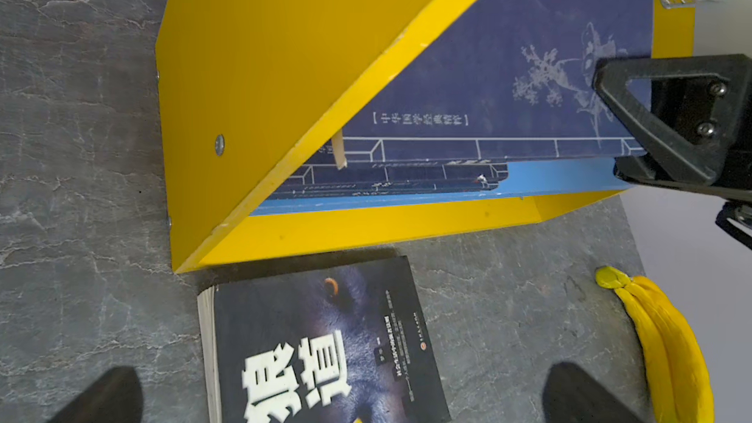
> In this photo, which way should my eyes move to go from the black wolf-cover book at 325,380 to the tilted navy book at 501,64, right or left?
right
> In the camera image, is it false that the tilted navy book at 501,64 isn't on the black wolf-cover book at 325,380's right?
yes
